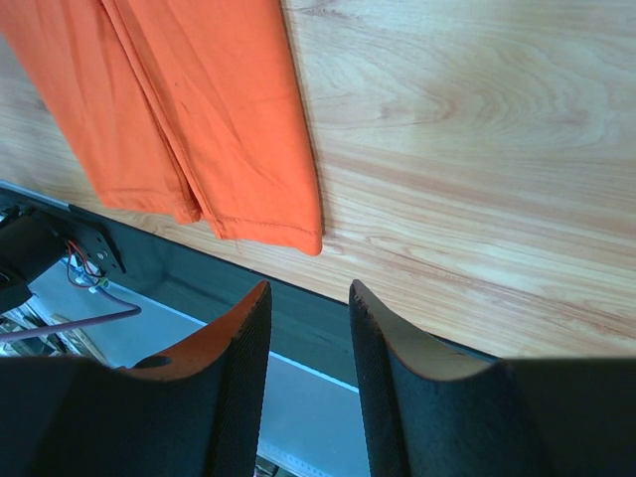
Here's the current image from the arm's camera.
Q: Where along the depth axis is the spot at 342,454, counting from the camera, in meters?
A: ~0.526 meters
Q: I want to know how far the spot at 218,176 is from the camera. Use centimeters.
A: ~25.7 centimeters
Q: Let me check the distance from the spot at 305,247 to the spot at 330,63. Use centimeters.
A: ~11.6 centimeters
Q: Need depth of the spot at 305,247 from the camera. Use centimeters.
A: ~25.2 centimeters
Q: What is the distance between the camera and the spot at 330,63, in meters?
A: ~0.177 meters
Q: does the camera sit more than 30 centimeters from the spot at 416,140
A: no
